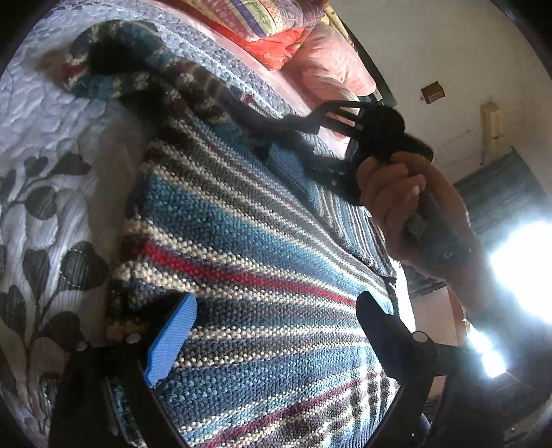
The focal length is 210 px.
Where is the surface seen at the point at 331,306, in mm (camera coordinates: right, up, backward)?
(64, -83, -228)

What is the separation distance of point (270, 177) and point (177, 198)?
0.419ft

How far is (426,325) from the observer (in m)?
1.875

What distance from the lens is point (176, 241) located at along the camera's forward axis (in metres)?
0.119

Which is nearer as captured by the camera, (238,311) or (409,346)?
(409,346)

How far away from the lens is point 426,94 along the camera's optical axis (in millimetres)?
1309

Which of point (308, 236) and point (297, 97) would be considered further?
point (297, 97)

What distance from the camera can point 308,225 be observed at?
0.847 feet

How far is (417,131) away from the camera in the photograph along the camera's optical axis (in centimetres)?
169.7

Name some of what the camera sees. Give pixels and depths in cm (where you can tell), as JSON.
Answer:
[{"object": "striped knit sweater", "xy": [242, 241], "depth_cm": 16.2}, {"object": "pale quilt", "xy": [38, 207]}]

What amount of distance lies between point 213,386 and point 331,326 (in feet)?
0.508

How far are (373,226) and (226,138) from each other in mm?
423

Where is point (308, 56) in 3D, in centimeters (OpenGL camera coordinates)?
(14.7, 80.7, -69.4)

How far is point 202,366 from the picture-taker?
0.096m

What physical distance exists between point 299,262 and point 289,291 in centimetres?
4.0

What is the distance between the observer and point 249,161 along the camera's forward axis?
214 mm

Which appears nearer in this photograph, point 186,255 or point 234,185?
point 186,255

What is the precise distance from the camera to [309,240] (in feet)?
0.804
